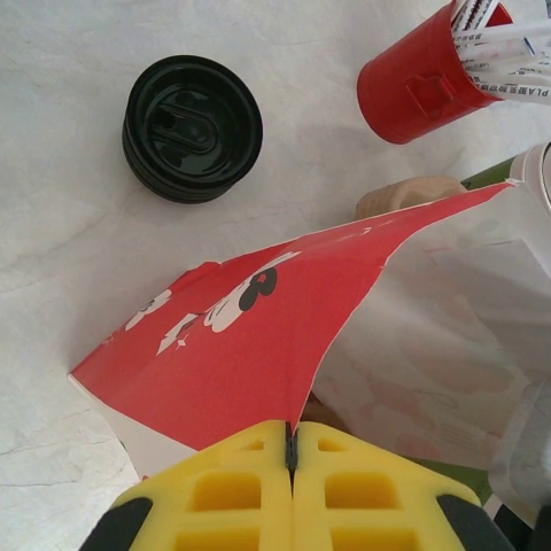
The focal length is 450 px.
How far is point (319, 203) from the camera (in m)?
0.410
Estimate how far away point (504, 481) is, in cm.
11.1
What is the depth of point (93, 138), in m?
0.315
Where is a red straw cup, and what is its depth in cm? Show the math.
Location: (413, 88)
Endpoints: (400, 39), (440, 126)
Apparent size = sqrt((440 - 400)^2 + (126 - 39)^2) = 96 px
True size ≈ 8.4 cm
Distance from the camera = focal length * true size / apparent size = 450 * 8.4 / 96 = 39.4 cm
